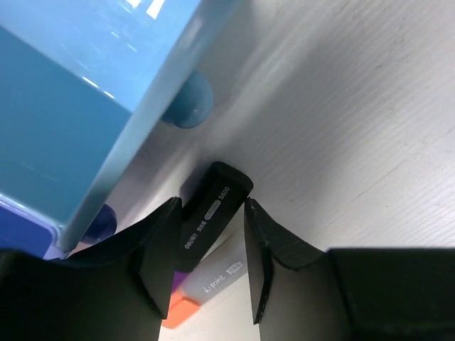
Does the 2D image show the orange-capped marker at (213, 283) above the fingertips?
No.
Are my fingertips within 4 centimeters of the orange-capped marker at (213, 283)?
no
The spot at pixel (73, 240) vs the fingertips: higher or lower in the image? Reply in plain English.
The spot at pixel (73, 240) is lower in the image.
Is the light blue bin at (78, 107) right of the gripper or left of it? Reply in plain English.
Looks like left.
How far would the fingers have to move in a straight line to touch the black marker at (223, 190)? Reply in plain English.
The black marker at (223, 190) is 1.8 centimeters away.
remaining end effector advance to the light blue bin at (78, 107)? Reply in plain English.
The light blue bin at (78, 107) is 0.7 centimeters ahead.
